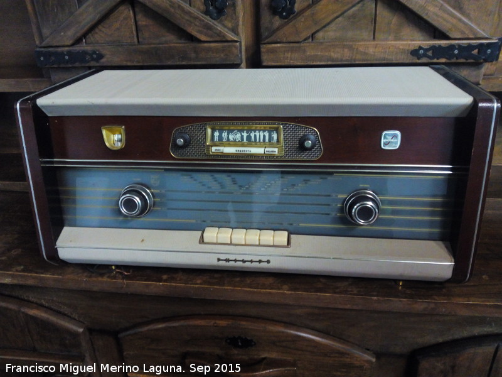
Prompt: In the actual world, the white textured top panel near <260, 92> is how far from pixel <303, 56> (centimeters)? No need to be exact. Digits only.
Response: 23

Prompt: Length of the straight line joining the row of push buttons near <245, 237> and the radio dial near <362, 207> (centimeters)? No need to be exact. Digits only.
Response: 16

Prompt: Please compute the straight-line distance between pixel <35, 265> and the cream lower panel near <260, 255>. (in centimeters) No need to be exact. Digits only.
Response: 33

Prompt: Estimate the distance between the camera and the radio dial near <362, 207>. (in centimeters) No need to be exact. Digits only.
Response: 76

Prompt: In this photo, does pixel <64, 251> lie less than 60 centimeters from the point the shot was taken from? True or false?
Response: false

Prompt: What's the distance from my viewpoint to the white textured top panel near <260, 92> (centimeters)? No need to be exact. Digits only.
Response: 77

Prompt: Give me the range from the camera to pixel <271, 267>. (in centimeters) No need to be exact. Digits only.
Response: 79

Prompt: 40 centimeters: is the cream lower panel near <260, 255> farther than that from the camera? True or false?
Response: true

